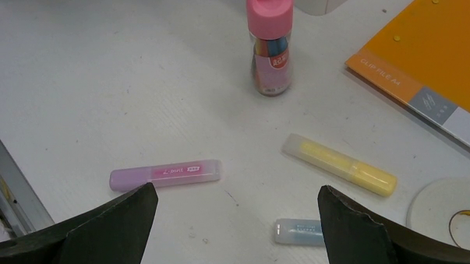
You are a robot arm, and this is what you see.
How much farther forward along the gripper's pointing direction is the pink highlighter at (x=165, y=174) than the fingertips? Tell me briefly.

Around 10.8 cm to go.

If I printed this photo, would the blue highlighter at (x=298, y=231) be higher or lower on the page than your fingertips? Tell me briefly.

In the photo, the blue highlighter at (x=298, y=231) appears lower than the fingertips.

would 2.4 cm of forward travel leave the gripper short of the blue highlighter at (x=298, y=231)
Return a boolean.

true

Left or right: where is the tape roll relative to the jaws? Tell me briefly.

The tape roll? right.

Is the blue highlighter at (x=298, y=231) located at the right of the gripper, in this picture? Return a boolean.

true

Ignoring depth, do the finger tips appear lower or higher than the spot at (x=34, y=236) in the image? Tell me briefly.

The finger tips are higher in the image.

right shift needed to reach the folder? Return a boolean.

true

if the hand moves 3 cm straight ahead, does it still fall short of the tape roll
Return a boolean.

true

